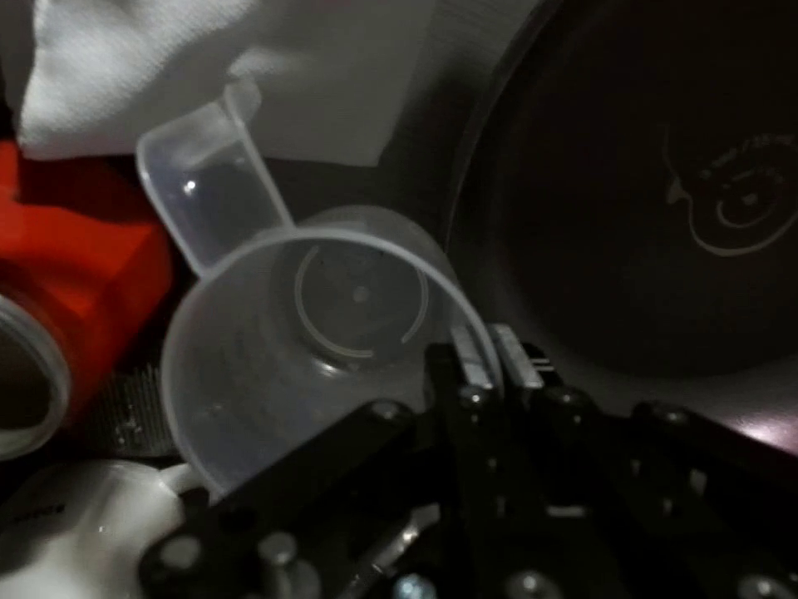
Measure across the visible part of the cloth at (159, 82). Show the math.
Real size ≈ 15.5 cm
Edges: (5, 82), (408, 82)
Apparent size = 408 - 5 = 403 px
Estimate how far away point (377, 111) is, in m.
0.240
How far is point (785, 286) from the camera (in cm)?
31.1
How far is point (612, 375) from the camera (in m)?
0.340
